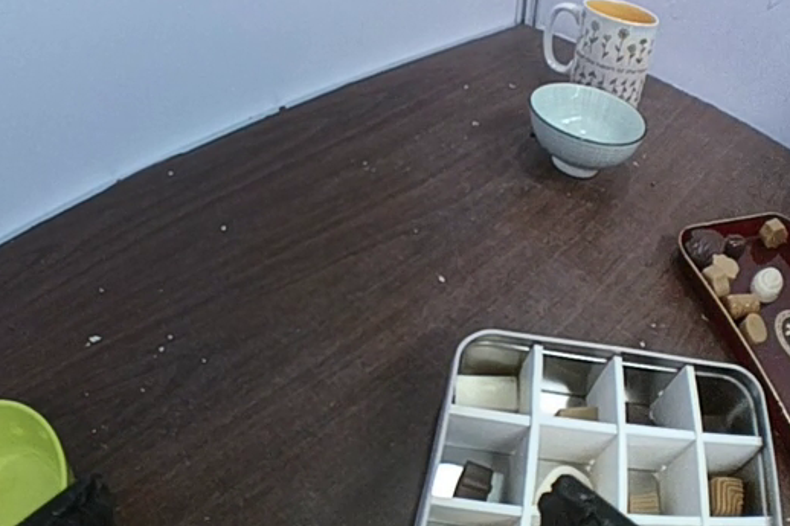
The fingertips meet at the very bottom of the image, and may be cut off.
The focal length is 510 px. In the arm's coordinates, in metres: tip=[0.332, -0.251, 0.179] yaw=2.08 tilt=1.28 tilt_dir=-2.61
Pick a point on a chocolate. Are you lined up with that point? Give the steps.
Chocolate: pixel (473, 485)
Where the gripper would land if it went straight down: below the picture
Offset right in the picture ≈ 0.059 m
Offset up in the picture ≈ 0.058 m
Picture right, in the arm's axes = (cos(yaw), sin(yaw)) = (cos(2.08), sin(2.08)) = (-0.487, 0.873)
Picture up, in the arm's axes = (-sin(yaw), cos(yaw)) = (-0.873, -0.487)
Move = offset right · picture right + offset up · picture up = 0.059 · (-0.487, 0.873) + 0.058 · (-0.873, -0.487) = (-0.079, 0.023) m
New position = tip + move = (0.332, -0.251) + (-0.079, 0.023) = (0.253, -0.228) m
Distance to move = √((-0.079)² + 0.023²) = 0.082 m
Lined up (within 0.02 m)? 0.082 ≥ 0.02, so no
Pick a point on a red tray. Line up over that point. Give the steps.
Red tray: pixel (764, 356)
Where the gripper would land if it went straight down: below the picture
Offset right in the picture ≈ 0.305 m
Offset up in the picture ≈ 0.120 m
Picture right, in the arm's axes = (cos(yaw), sin(yaw)) = (cos(2.08), sin(2.08)) = (-0.487, 0.873)
Picture up, in the arm's axes = (-sin(yaw), cos(yaw)) = (-0.873, -0.487)
Move = offset right · picture right + offset up · picture up = 0.305 · (-0.487, 0.873) + 0.120 · (-0.873, -0.487) = (-0.253, 0.208) m
New position = tip + move = (0.332, -0.251) + (-0.253, 0.208) = (0.079, -0.043) m
Distance to move = √((-0.253)² + 0.208²) = 0.328 m
Lined up before moving (within 0.02 m)? 0.328 ≥ 0.02, so no
